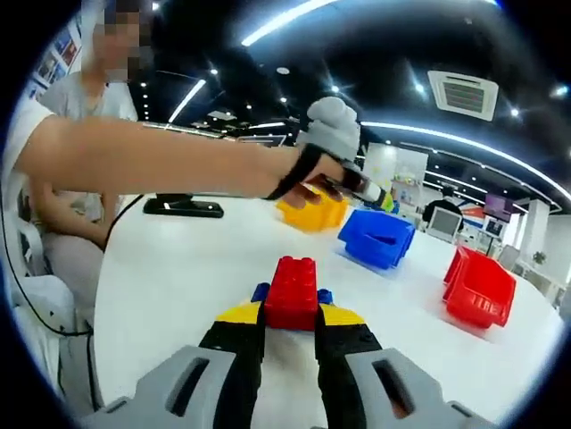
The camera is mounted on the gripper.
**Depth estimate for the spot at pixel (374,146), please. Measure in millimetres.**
4733 millimetres.

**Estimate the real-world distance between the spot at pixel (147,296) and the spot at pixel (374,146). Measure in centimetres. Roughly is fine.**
566 centimetres.

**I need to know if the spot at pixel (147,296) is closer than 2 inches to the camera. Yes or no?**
No.

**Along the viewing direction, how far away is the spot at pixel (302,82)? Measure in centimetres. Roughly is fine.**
292 centimetres.

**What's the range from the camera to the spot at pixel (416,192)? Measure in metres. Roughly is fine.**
3.23 metres.

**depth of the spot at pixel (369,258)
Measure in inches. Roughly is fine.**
12 inches.

